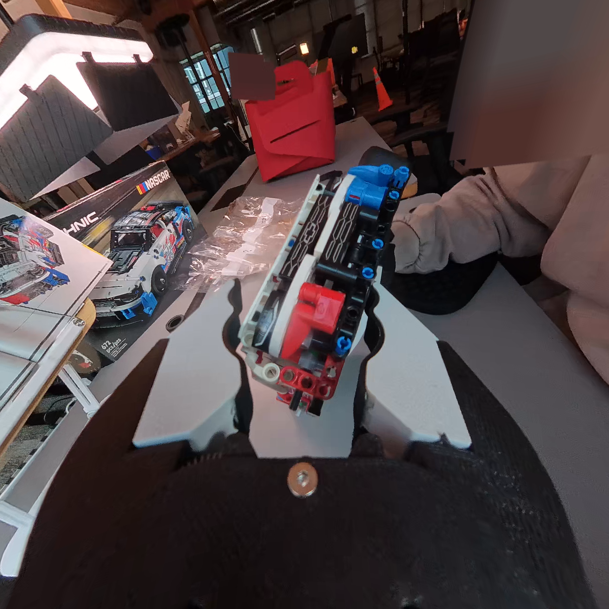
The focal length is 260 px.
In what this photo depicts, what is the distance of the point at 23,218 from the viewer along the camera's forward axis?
1.298 feet

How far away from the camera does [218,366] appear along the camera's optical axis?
7.9 centimetres

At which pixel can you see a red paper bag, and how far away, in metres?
(293, 125), 0.871 metres

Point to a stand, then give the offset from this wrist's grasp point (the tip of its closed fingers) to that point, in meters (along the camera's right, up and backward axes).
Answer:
(86, 313), offset (-0.311, -0.027, -0.213)

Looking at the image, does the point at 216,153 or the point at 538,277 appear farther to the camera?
the point at 216,153

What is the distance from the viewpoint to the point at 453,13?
3087 millimetres

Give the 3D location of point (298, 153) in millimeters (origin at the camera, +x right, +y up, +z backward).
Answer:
(-21, 537, -912)

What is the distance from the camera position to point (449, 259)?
417mm

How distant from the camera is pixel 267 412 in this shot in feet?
1.115

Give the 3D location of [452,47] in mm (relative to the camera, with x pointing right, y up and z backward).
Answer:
(1875, 3250, -3230)

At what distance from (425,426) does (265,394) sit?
0.326m

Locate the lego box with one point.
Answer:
[132,257]

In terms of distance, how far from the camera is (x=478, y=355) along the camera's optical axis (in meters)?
0.311

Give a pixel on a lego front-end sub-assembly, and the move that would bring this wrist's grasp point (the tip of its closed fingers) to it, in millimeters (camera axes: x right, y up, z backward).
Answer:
[316,263], offset (5, 4, 35)

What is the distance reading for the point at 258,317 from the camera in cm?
11.6

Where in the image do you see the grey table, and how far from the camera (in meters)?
[514,379], 0.280 meters

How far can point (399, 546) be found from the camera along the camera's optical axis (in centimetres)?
4.2

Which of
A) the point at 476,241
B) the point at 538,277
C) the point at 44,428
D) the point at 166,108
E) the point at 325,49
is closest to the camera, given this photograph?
the point at 476,241

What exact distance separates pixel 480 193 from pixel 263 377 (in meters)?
0.419

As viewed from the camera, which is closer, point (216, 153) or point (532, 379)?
point (532, 379)

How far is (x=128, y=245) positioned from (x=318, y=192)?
543 millimetres

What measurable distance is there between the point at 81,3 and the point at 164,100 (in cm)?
631.7
